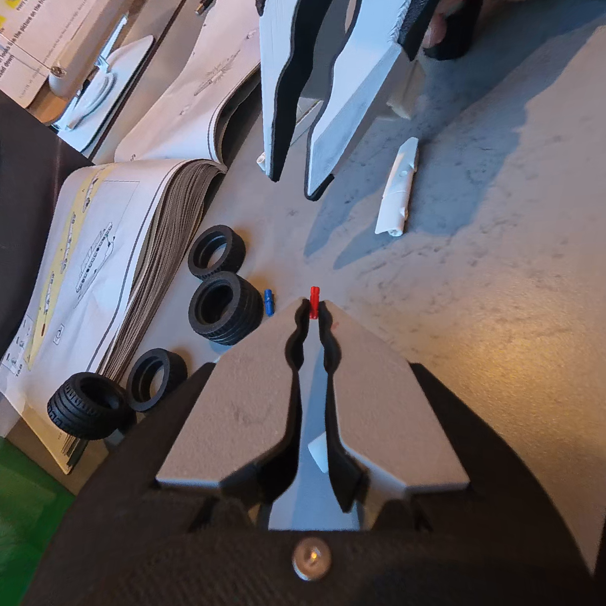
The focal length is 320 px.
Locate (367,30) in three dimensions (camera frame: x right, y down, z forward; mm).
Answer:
(25, -101, 131)

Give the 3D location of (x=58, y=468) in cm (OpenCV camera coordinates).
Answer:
(-18.5, 12.7, 24.0)

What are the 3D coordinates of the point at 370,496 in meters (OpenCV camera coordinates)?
(0.015, 0.042, 0.065)

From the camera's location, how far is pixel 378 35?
129 millimetres

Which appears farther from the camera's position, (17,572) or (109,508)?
(17,572)

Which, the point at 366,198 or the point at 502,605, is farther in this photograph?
the point at 366,198

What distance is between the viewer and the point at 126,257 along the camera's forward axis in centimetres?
25.3

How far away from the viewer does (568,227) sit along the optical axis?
0.138 m

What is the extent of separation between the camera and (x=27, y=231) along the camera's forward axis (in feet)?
1.212

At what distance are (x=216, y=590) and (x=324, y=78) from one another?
0.209m

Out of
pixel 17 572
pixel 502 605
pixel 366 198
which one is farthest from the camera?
pixel 366 198

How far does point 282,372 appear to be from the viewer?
0.091 m

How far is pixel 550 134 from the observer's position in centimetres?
16.1

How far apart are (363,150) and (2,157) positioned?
0.361 metres

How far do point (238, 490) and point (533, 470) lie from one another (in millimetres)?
109

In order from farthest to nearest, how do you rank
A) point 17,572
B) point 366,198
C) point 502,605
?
point 366,198
point 17,572
point 502,605

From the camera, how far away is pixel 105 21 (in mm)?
455

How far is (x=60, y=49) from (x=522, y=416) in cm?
59.5

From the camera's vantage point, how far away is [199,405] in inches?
3.16

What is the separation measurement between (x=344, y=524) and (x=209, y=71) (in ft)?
1.475

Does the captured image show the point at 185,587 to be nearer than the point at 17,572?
Yes

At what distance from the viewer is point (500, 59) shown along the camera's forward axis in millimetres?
196

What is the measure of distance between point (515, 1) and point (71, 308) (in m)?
0.379
